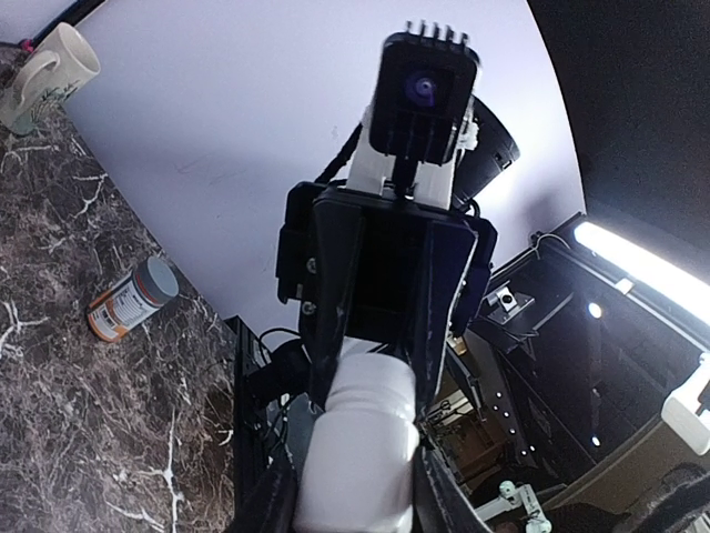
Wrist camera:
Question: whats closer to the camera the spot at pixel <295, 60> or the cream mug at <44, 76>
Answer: The cream mug at <44, 76>

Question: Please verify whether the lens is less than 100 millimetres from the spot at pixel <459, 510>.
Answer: Yes

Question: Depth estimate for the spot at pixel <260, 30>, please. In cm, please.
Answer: Approx. 60 centimetres

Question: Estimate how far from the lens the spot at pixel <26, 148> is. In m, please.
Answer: Approx. 0.37 metres

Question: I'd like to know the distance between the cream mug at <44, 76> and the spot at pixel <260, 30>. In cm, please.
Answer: Approx. 41 centimetres

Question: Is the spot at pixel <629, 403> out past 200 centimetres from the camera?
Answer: Yes

